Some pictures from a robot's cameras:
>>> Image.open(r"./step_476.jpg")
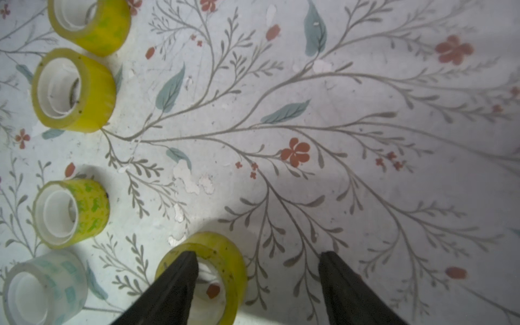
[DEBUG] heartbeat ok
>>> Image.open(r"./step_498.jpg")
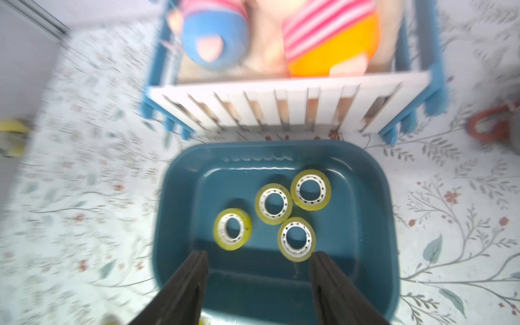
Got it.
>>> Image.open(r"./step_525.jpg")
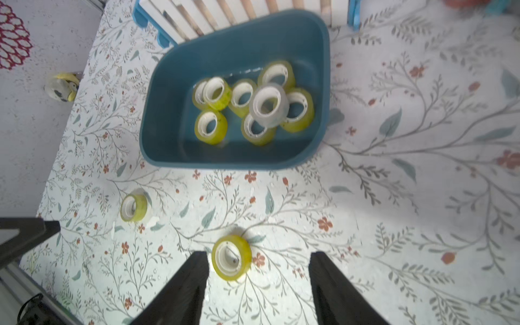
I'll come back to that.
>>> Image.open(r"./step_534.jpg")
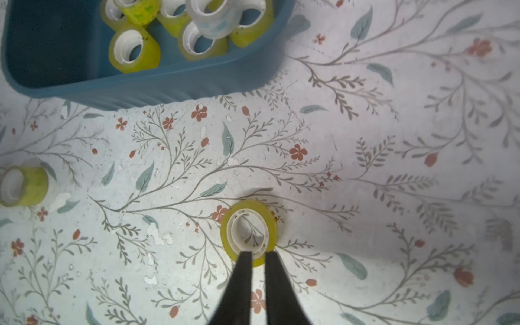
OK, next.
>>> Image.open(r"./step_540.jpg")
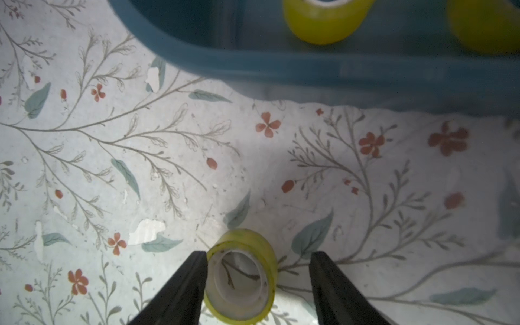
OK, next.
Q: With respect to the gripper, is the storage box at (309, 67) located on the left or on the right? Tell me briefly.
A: Easy: right.
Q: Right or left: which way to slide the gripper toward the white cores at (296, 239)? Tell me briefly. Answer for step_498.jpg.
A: Looks like right.
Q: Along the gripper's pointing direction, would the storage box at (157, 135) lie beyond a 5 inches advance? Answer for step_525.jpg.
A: Yep
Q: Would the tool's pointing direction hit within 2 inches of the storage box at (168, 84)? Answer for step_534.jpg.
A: Nope
